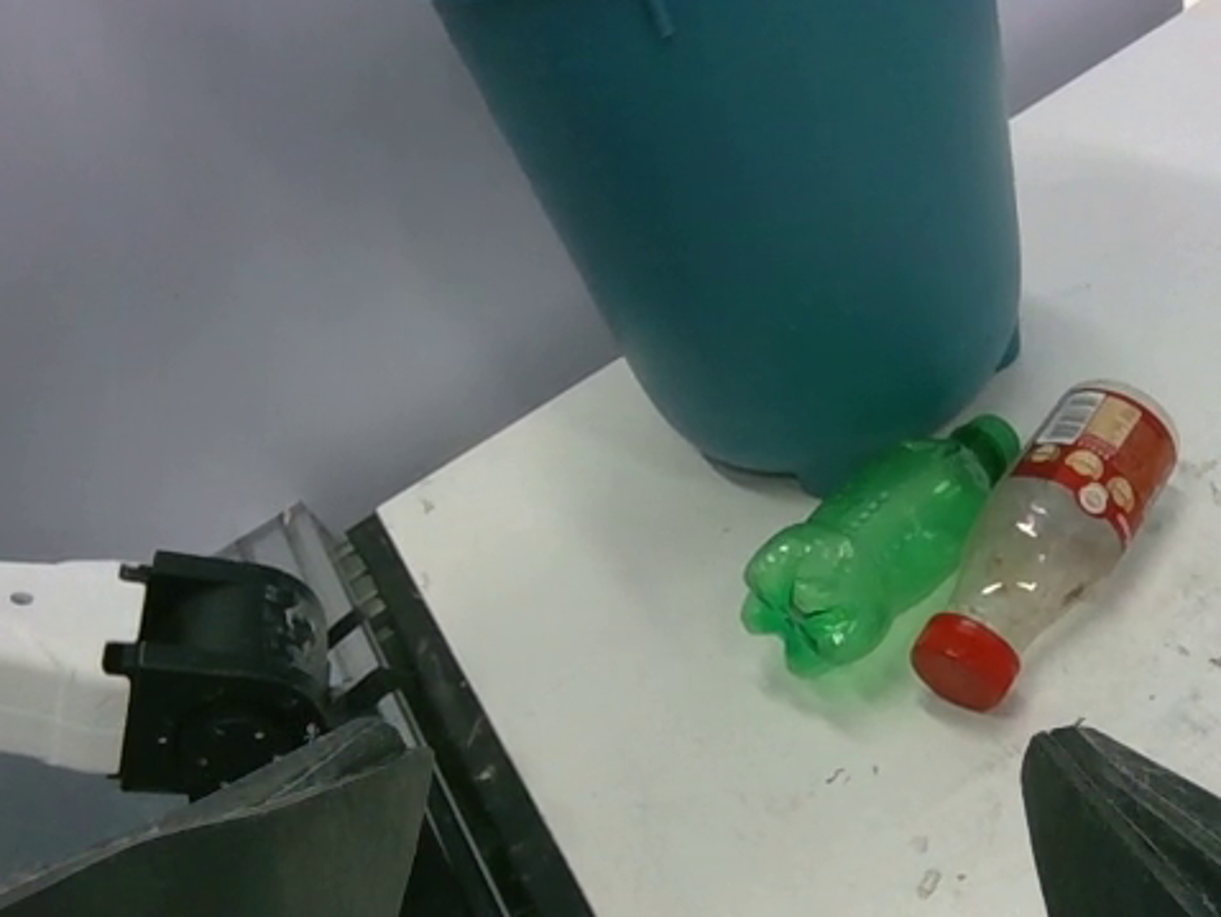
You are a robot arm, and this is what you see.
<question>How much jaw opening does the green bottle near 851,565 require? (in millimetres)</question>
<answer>57 millimetres</answer>
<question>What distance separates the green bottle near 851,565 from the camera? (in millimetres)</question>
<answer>Estimated at 436 millimetres.</answer>
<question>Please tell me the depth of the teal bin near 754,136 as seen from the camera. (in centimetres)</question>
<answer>The depth is 40 centimetres.</answer>
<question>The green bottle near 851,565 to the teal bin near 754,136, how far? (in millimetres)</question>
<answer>163 millimetres</answer>
